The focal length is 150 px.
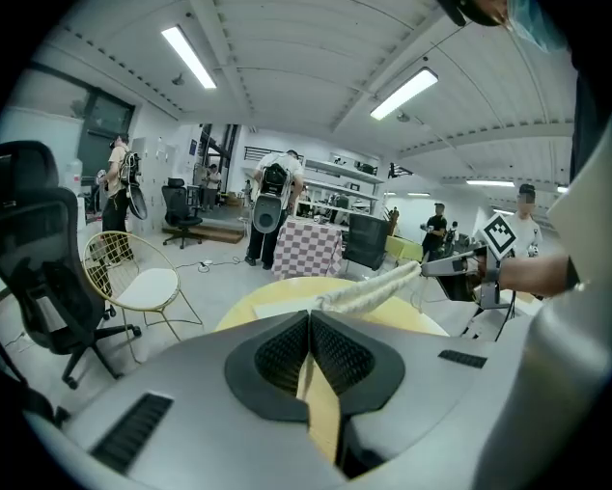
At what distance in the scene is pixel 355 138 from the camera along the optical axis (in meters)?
3.067

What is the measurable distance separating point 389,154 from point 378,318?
4401mm

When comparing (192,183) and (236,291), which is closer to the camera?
(236,291)

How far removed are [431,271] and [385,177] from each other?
4129mm

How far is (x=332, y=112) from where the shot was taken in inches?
89.95

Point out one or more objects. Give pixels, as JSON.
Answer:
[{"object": "flat tan drawstring", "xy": [373, 292]}]

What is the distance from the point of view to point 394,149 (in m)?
3.122

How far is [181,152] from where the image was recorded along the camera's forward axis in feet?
9.177

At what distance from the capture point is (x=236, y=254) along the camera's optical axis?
2.285 metres

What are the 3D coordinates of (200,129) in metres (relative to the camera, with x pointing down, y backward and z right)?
(-3.625, -3.208, -3.359)

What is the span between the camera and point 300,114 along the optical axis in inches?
99.93

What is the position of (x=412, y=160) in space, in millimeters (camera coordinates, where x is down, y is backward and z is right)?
(-2419, -3246, 3079)

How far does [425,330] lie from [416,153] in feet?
13.566

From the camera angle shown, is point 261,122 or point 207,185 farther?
point 207,185

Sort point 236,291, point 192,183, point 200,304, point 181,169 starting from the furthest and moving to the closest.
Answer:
point 192,183 → point 181,169 → point 236,291 → point 200,304

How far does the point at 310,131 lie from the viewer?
2.898 metres

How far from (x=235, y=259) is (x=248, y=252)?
0.260 meters

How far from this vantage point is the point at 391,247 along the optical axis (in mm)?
3034
